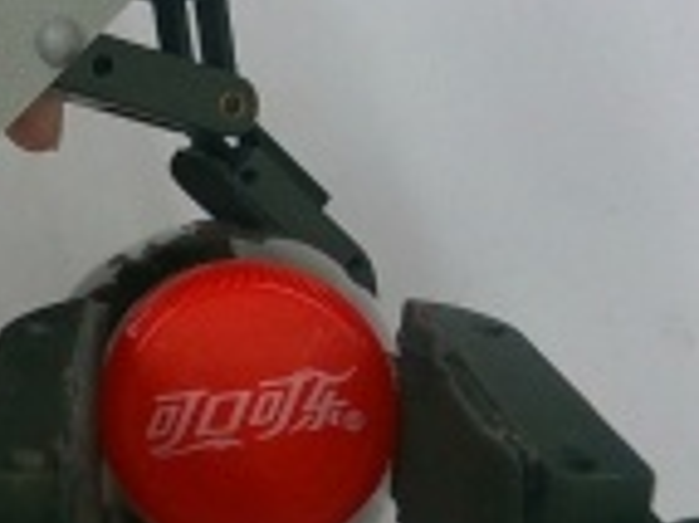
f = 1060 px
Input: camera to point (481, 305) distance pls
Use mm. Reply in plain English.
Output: Its depth is about 319mm.
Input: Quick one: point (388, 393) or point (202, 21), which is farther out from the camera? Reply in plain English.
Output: Point (202, 21) is farther.
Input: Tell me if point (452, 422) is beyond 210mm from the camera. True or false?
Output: false
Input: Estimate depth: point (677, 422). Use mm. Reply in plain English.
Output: Maybe 321mm.
